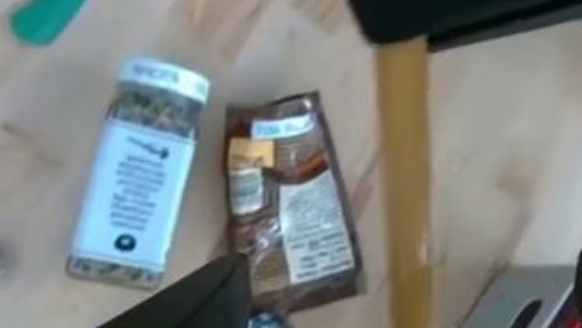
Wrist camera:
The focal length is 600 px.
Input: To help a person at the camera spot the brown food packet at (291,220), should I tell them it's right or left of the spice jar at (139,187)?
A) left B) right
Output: B)
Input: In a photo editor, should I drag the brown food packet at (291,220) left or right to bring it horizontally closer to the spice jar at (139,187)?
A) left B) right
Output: A)
